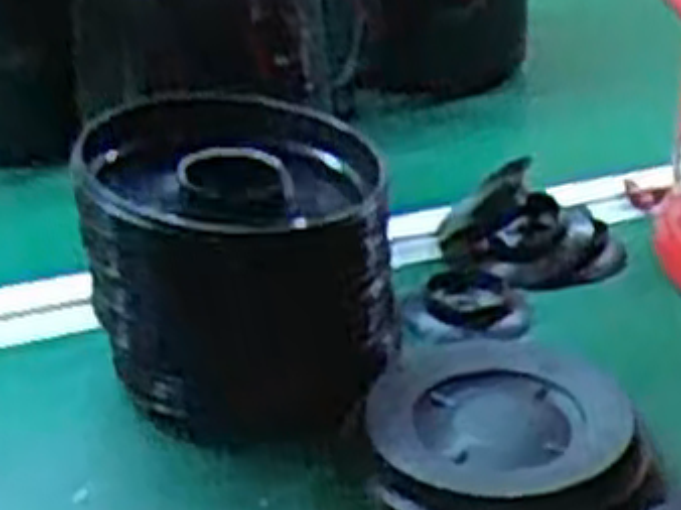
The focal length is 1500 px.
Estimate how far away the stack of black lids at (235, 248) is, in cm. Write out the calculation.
Endpoints: (235, 94), (235, 447)
Actual size ≈ 14.8 cm
Size in the image = 447 - 94 = 353 px
Depth = focal length × actual size / size in the image = 1500 × 14.8 / 353 = 62.9 cm
